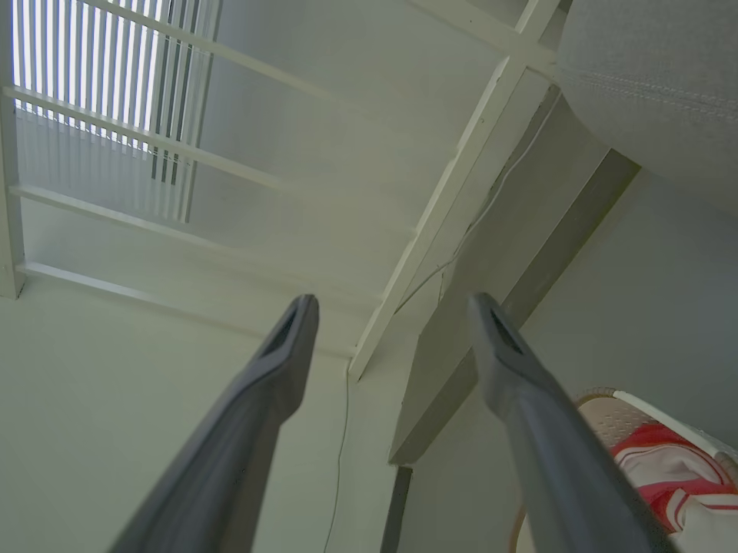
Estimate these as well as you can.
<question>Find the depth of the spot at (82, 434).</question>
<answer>86.6 centimetres</answer>
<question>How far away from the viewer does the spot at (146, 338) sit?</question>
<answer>94.3 centimetres</answer>
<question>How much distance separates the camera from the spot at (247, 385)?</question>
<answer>7.7 centimetres</answer>
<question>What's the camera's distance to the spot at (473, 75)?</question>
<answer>85.6 centimetres</answer>
